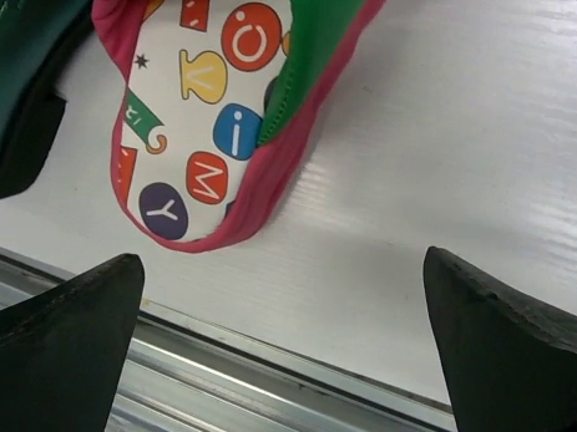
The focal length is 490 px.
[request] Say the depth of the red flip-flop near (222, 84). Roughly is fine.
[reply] about 20 cm
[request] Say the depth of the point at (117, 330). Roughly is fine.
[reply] about 13 cm
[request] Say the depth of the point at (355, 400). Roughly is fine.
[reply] about 27 cm
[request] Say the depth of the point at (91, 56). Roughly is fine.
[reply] about 26 cm
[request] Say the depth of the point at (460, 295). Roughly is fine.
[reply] about 12 cm
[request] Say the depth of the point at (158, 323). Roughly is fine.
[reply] about 30 cm
